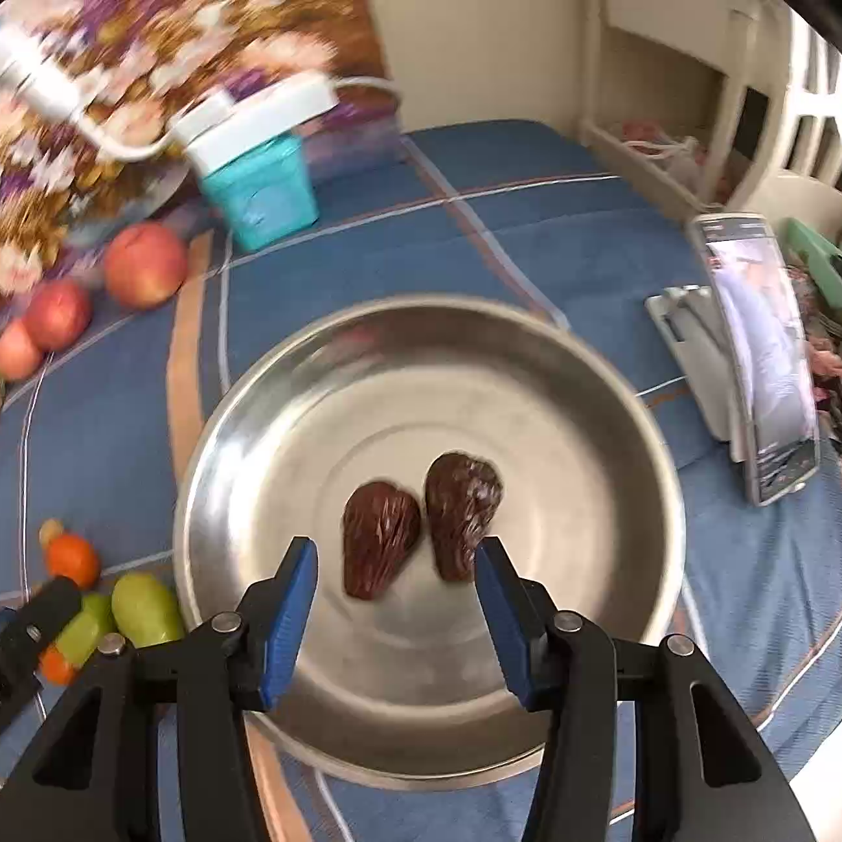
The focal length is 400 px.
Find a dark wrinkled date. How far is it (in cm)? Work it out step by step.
Position in the image: (381, 513)
Opposite edges: (381, 481), (381, 594)
Size in pixels = 594 - 481 = 113 px
Real size ≈ 5.0 cm
Depth = focal length × real size / size in pixels = 400 × 5.0 / 113 = 17.7 cm
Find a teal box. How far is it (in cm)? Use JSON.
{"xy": [263, 191], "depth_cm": 24.3}
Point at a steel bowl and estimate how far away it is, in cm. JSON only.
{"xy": [396, 697], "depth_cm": 15.4}
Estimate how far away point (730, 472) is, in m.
0.165
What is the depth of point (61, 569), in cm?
17.3
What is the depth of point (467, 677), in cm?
15.4
